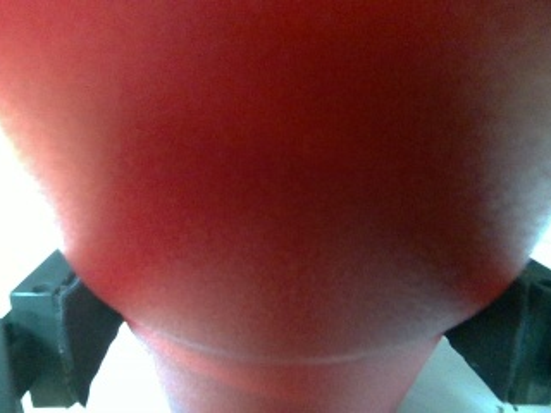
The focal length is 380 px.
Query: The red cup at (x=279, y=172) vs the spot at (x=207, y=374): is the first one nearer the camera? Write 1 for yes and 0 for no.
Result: 1
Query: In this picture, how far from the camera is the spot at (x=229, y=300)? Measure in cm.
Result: Somewhere near 4.6 cm.
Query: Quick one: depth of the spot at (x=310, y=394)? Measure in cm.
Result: Roughly 6.4 cm from the viewpoint.
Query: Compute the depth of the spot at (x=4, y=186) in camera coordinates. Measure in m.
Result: The spot at (x=4, y=186) sits about 0.212 m away.
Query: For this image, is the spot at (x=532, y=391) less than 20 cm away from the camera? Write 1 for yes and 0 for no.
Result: 1
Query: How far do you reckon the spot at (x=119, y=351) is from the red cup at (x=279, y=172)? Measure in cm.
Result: 12.5 cm or so.
